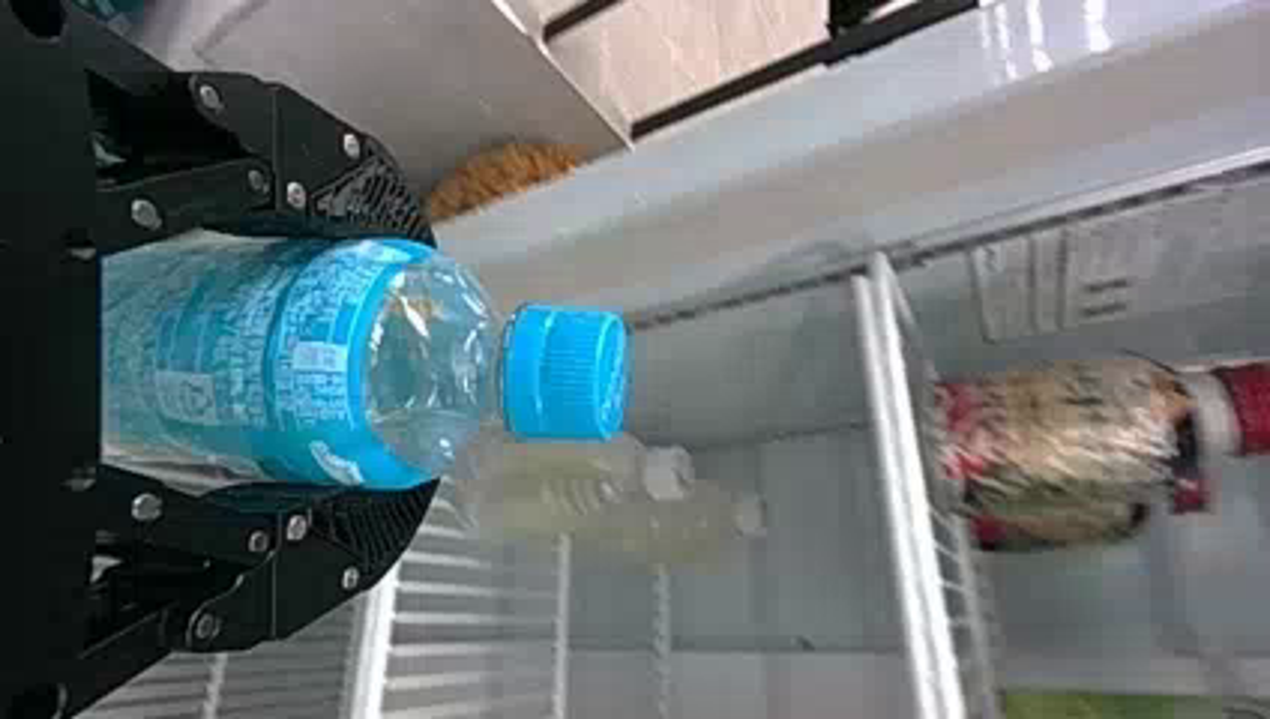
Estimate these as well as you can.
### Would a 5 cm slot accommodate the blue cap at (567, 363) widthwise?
Yep

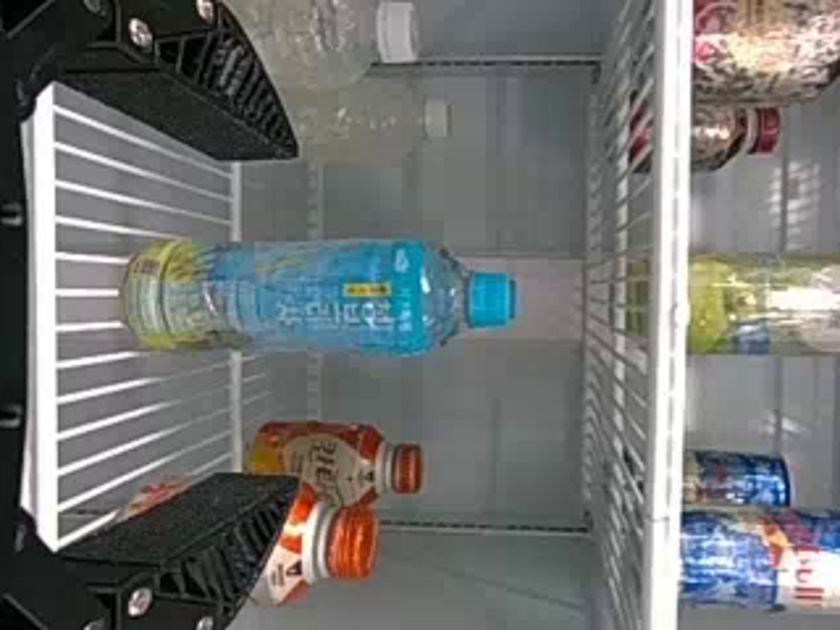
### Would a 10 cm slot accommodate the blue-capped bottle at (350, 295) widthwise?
Yep

